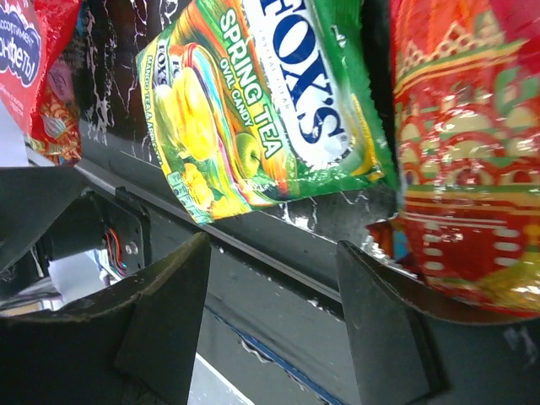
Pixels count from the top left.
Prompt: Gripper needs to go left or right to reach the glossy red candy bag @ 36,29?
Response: Left.

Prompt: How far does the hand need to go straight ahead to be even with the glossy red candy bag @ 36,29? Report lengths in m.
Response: About 0.200 m.

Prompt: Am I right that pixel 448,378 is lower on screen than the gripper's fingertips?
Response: Yes.

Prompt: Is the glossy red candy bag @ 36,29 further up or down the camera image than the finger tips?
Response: Up.

